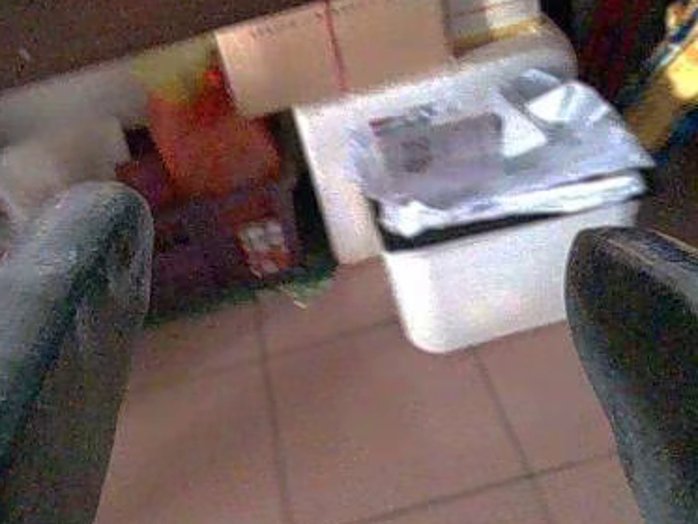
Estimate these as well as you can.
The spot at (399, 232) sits 33.8 in from the camera.
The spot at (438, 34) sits 38.5 in from the camera.
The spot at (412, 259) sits 35.0 in from the camera.
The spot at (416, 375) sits 40.1 in from the camera.
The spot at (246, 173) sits 41.6 in from the camera.
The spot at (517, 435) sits 36.7 in from the camera.
